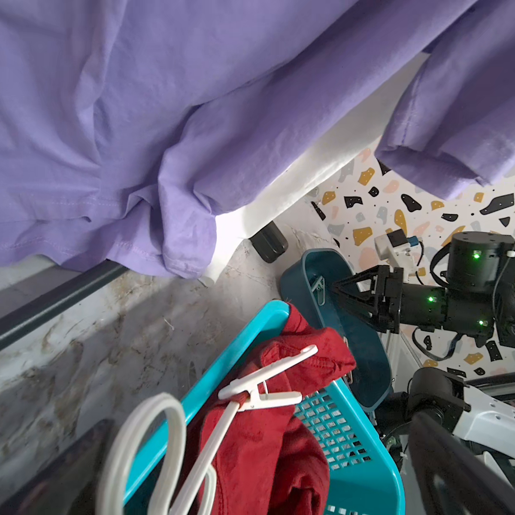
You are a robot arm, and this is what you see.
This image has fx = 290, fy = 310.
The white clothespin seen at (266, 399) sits 6.4 inches from the gripper's fingertips.
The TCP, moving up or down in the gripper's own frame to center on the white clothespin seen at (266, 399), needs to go 4.7 inches down.
